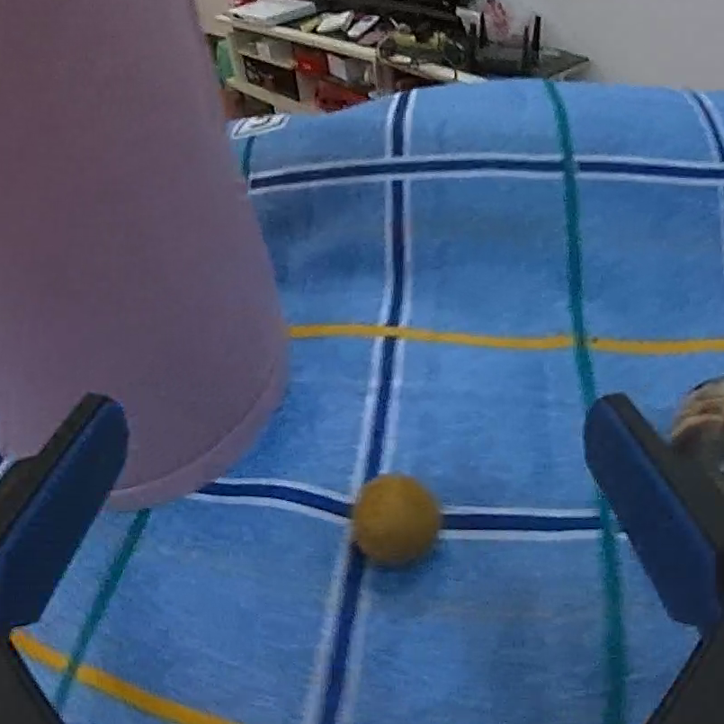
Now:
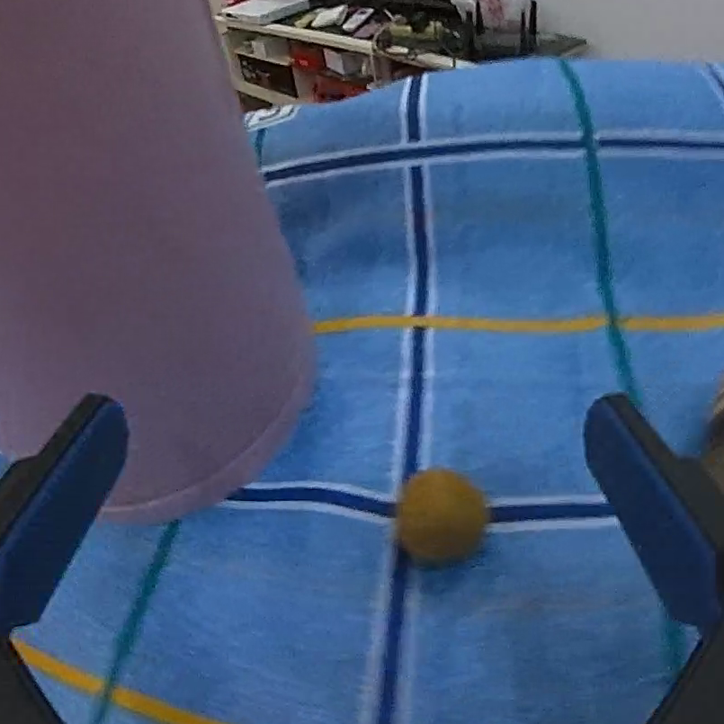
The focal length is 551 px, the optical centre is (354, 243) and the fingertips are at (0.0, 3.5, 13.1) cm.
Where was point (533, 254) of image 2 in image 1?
[509, 272]
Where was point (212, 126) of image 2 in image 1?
[201, 133]
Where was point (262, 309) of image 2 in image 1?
[240, 313]
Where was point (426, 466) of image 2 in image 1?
[386, 472]
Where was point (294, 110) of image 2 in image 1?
[285, 119]
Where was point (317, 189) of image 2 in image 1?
[303, 198]
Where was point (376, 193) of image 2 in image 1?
[358, 205]
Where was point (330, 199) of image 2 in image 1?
[314, 208]
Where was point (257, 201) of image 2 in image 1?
[241, 207]
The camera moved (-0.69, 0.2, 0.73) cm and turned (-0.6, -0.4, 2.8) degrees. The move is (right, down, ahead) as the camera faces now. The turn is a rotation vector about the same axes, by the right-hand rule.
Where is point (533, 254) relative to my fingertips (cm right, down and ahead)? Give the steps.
Same point in image 1: (509, 272)
Lens distortion: too large to triangulate
Depth: about 21.8 cm
Right of the camera: about 7.4 cm
Down from the camera: about 0.5 cm
Offset = (right, down, depth) - fingertips = (7.4, 0.5, 21.8) - (0.0, 3.5, 13.1) = (7.4, -3.0, 8.7) cm
Between the fingers? no
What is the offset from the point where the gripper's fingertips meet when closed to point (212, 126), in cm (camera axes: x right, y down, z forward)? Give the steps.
Same point in image 1: (201, 133)
Lens distortion: too large to triangulate
Depth: about 13.9 cm
Right of the camera: about -3.7 cm
Down from the camera: about -3.1 cm
Offset = (right, down, depth) - fingertips = (-3.7, -3.1, 13.9) - (0.0, 3.5, 13.1) = (-3.7, -6.6, 0.8) cm
Between the fingers? no
